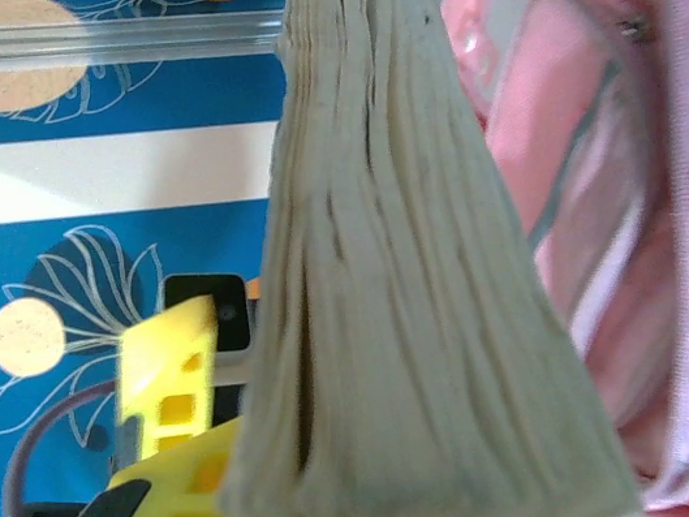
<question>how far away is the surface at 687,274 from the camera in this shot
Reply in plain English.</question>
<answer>From the viewpoint of this photo, the surface at 687,274 is 16.2 centimeters away.</answer>
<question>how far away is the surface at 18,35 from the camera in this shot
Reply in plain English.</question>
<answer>From the viewpoint of this photo, the surface at 18,35 is 63.5 centimeters away.</answer>
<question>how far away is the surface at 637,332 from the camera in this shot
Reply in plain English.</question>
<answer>From the viewpoint of this photo, the surface at 637,332 is 22.3 centimeters away.</answer>
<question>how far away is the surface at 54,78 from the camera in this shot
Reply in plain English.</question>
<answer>From the viewpoint of this photo, the surface at 54,78 is 67.2 centimeters away.</answer>
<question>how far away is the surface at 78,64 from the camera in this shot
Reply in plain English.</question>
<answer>From the viewpoint of this photo, the surface at 78,64 is 67.7 centimeters away.</answer>
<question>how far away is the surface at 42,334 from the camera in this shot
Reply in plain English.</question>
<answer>From the viewpoint of this photo, the surface at 42,334 is 65.9 centimeters away.</answer>
